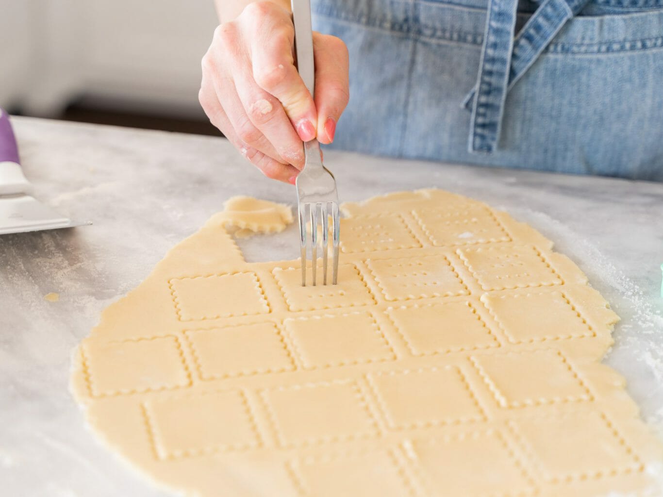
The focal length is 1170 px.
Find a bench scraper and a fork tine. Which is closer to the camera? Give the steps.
Bench scraper: pixel (8, 183), depth ≈ 81.6 cm
Fork tine: pixel (302, 240), depth ≈ 72.3 cm
Comparison: 72.3 < 81.6
Closer: fork tine
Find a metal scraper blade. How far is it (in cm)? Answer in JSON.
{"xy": [18, 218], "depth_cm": 78.7}
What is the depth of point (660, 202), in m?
0.86
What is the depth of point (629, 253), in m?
0.79
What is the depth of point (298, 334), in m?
0.69
